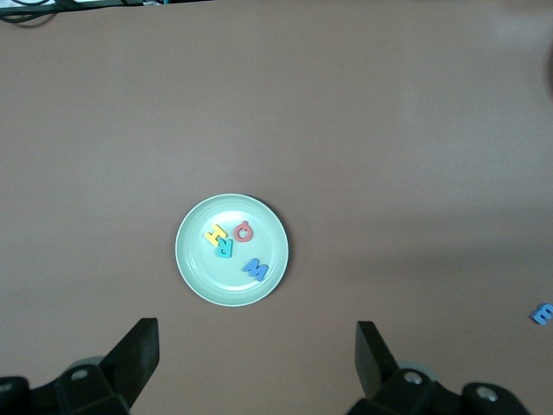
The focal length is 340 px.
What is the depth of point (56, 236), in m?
0.629
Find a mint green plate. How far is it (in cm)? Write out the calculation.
Pixel: (218, 278)
Edge pixels: (175, 250), (288, 250)
Size in pixels = 288 - 175 = 113 px
Actual size ≈ 20.0 cm
Depth = focal length * actual size / size in pixels = 340 * 20.0 / 113 = 60.2 cm
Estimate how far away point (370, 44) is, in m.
0.589
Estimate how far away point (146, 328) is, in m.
0.137
